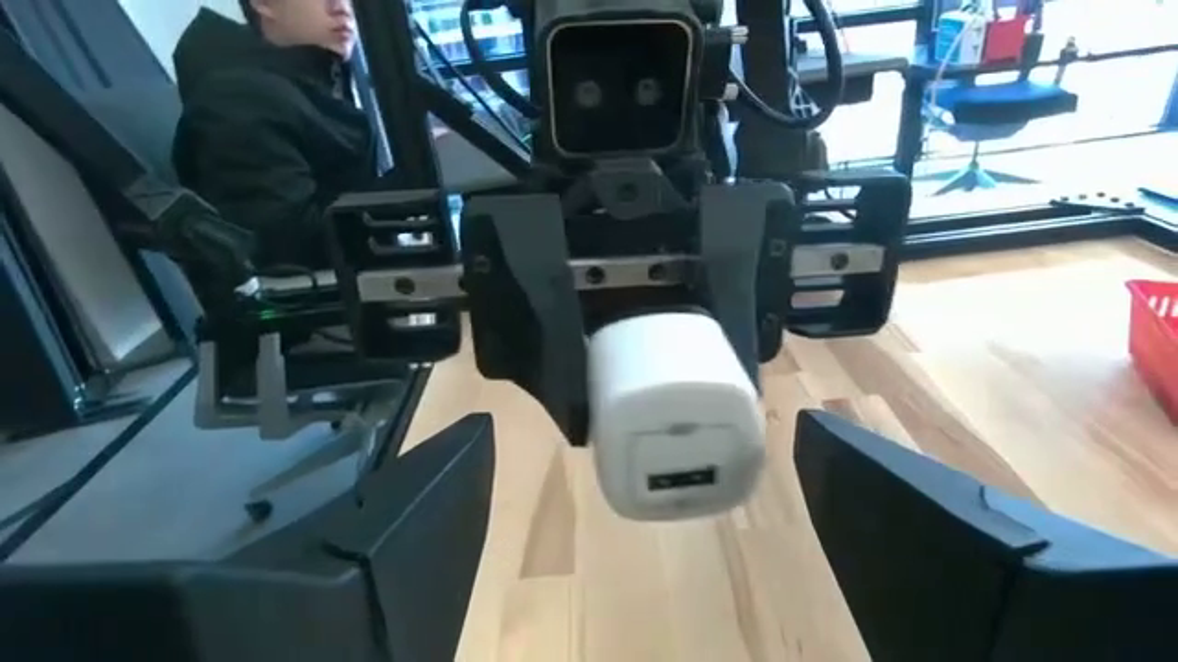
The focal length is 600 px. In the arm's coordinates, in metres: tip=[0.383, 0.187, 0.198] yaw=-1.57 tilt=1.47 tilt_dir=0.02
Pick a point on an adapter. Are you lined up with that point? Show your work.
Adapter: at (672, 422)
Spot straight below the gripper: (659, 432)
Error right in the picture: about 0.003 m
Error up in the picture: about -0.006 m
Picture right, in the arm's axes = (cos(yaw), sin(yaw)) = (cos(-1.57), sin(-1.57)) = (0.001, -1.000)
Picture up, in the arm's axes = (-sin(yaw), cos(yaw)) = (1.000, 0.001)
Move = error right * picture right + error up * picture up = 0.003 * (0.001, -1.000) + (-0.006) * (1.000, 0.001) = (-0.006, -0.003) m
Target = tip + move = (0.383, 0.187) + (-0.006, -0.003) = (0.377, 0.184) m
Length of the move = sqrt((-0.006)^2 + (-0.003)^2) = 0.007 m
Lined up (within 0.02 m)? 0.007 < 0.02, so yes
